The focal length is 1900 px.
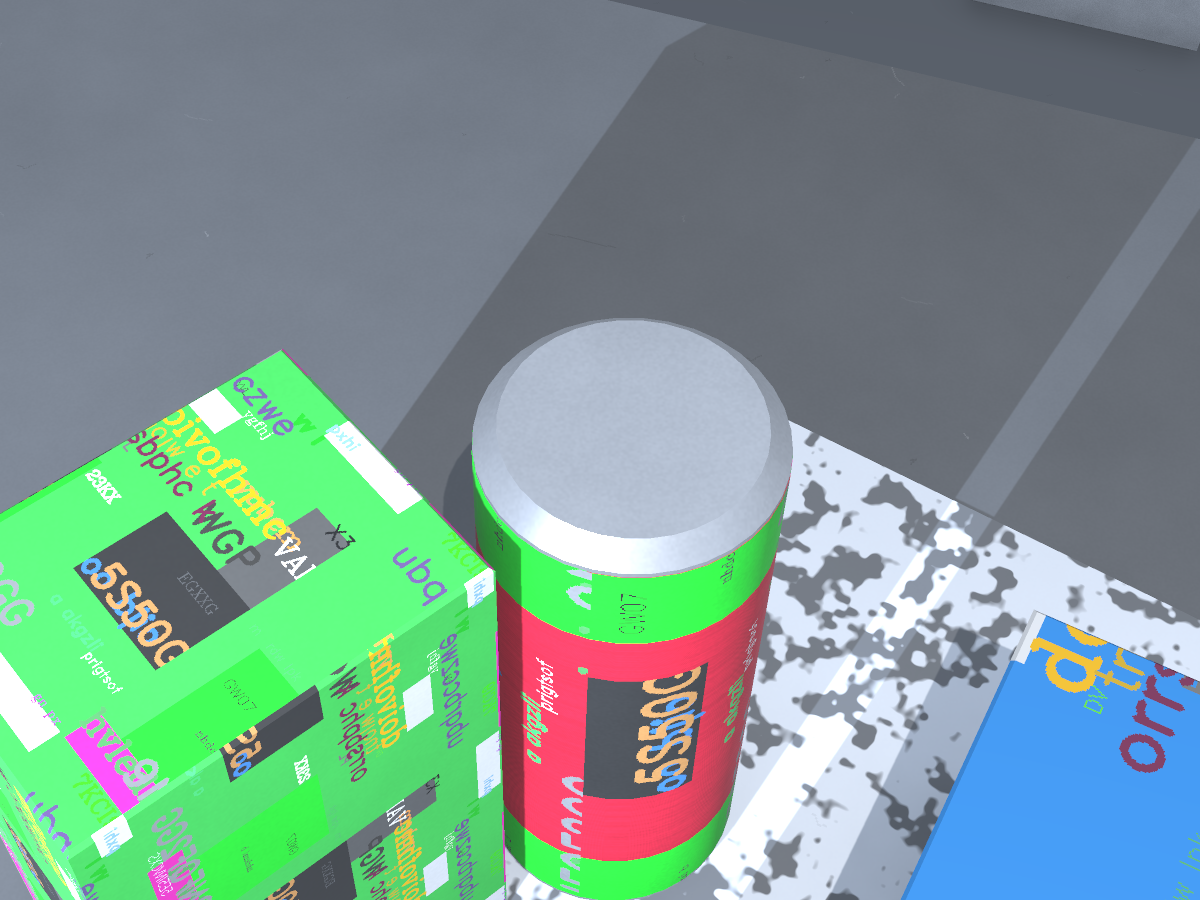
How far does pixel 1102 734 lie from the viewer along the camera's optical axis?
0.34m

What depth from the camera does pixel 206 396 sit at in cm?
31.6

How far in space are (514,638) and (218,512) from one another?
0.190 ft

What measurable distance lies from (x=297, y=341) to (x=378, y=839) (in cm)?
19.1

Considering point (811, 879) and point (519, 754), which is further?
point (811, 879)

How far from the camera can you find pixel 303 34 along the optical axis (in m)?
0.56

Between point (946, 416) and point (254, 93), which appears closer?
point (946, 416)

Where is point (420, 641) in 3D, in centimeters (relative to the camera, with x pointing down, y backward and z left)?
(3.0, -29.6, 2.8)

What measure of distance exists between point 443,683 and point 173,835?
0.167 ft

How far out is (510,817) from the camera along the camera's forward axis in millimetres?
389

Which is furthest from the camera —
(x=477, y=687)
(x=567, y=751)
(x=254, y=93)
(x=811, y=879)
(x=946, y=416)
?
(x=254, y=93)

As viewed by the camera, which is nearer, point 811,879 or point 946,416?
point 811,879

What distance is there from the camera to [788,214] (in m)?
0.53

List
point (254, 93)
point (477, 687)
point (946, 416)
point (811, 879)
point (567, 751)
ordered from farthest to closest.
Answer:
1. point (254, 93)
2. point (946, 416)
3. point (811, 879)
4. point (567, 751)
5. point (477, 687)

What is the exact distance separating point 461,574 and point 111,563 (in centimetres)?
5.5

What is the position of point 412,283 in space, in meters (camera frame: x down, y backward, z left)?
(-0.044, -0.506, 0.050)

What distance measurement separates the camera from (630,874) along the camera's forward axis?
1.272 ft

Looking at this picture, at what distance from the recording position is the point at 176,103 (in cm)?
54.5

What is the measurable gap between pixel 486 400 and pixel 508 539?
0.082 ft

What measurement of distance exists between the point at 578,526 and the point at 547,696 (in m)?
0.05

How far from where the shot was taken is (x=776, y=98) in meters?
0.55

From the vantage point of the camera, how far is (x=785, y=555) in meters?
0.46

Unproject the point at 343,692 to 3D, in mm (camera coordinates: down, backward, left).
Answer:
(37, -290, 39)
